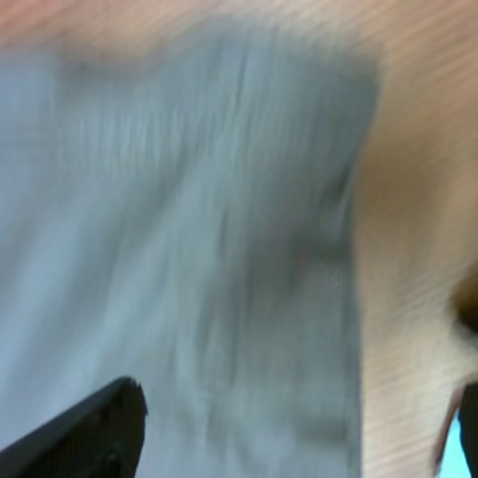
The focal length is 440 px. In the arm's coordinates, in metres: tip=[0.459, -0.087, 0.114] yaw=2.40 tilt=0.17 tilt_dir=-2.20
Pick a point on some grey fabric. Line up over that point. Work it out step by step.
Grey fabric: at (111, 204)
Where the gripper would land: (307, 250)
Offset right in the image ≈ -0.093 m
Offset up in the image ≈ 0.022 m
Image right, in the arm's axes = (cos(yaw), sin(yaw)) = (cos(2.40), sin(2.40)) = (-0.737, 0.675)
Image up, in the arm's axes = (-sin(yaw), cos(yaw)) = (-0.675, -0.737)
Move = offset right × image right + offset up × image up = -0.093 × (-0.737, 0.675) + 0.022 × (-0.675, -0.737) = (0.054, -0.079) m
Target = tip + move = (0.459, -0.087) + (0.054, -0.079) = (0.513, -0.166) m
Distance to move = √(0.054² + (-0.079)²) = 0.096 m
Lined up before moving (within 0.02 m)? 0.096 ≥ 0.02, so no
